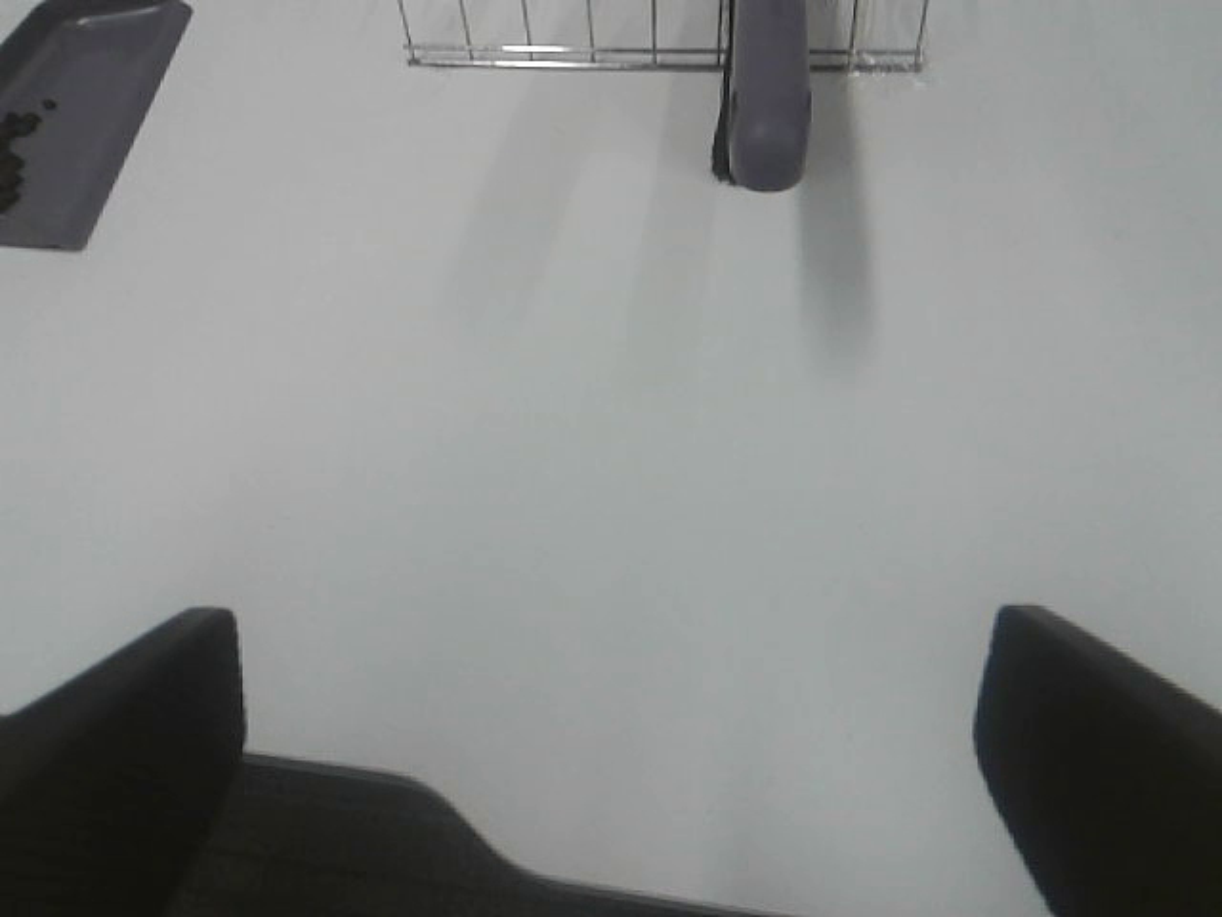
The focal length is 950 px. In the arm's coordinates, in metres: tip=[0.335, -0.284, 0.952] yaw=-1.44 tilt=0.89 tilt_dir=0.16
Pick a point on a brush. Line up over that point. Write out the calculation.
Brush: pixel (770, 85)
Going straight down, the gripper lands at: (622, 864)
Error right in the image ~ 0.052 m
Error up in the image ~ 0.220 m
Image right, in the arm's axes = (cos(yaw), sin(yaw)) = (cos(-1.44), sin(-1.44)) = (0.130, -0.991)
Image up, in the arm's axes = (-sin(yaw), cos(yaw)) = (0.991, 0.130)
Move = error right * image right + error up * image up = 0.052 * (0.130, -0.991) + 0.220 * (0.991, 0.130) = (0.225, -0.023) m
New position = tip + move = (0.335, -0.284) + (0.225, -0.023) = (0.560, -0.307) m
Length of the move = sqrt(0.225**2 + (-0.023)**2) = 0.226 m
Lined up before the move (within 0.02 m)? 0.226 >= 0.02, so no
